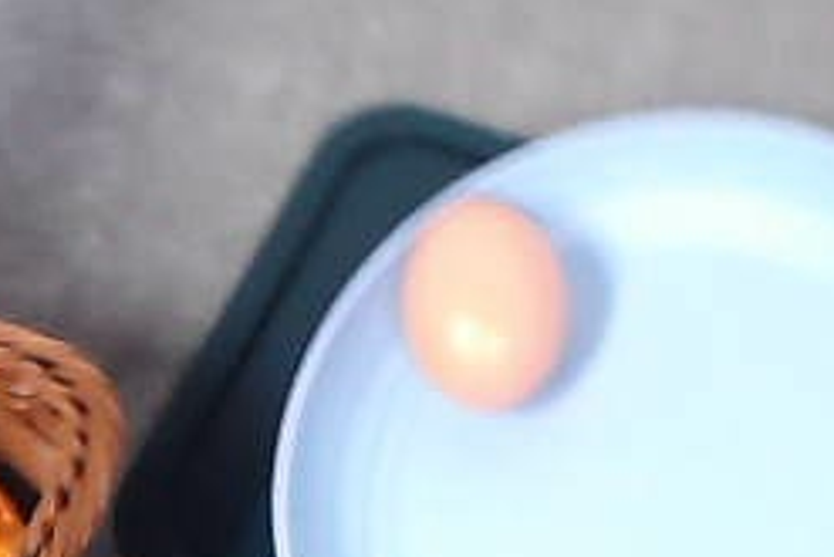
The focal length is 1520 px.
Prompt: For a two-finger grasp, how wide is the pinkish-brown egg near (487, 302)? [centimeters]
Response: 4.3 cm

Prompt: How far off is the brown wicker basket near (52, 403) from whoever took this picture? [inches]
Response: 14.7 in

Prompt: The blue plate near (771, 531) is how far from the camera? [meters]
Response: 0.390 m

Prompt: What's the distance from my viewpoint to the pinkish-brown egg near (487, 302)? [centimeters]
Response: 38.6 cm

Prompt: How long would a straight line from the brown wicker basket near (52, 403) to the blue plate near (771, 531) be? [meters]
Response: 0.181 m

